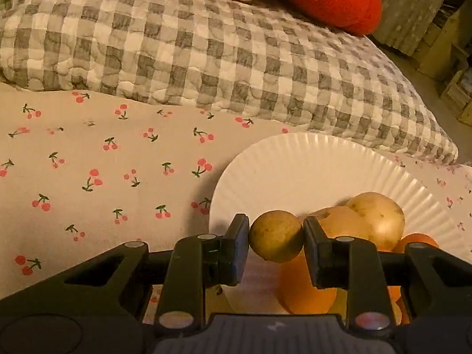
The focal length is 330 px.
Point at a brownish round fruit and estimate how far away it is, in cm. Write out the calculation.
Location: (276, 234)
Edges: (276, 210), (276, 263)
Span in pixels = 263 − 210 = 53 px
Real span ≈ 2.3 cm
Distance from the camera = focal length × real span / span in pixels = 330 × 2.3 / 53 = 14.3 cm
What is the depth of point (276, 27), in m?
0.36
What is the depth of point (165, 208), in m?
0.21
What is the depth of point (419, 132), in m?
0.40
